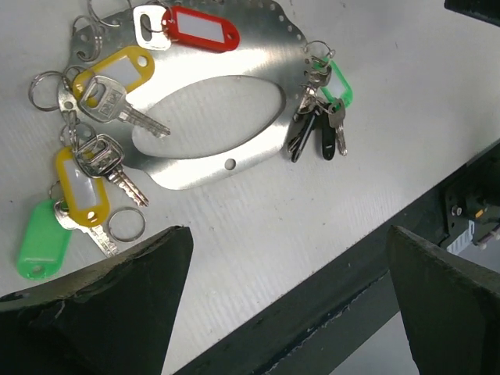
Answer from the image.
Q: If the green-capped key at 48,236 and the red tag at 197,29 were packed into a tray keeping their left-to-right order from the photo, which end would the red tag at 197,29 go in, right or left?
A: right
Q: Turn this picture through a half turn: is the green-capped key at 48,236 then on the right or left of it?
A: right
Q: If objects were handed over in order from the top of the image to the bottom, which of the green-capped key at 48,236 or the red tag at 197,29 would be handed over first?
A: the red tag
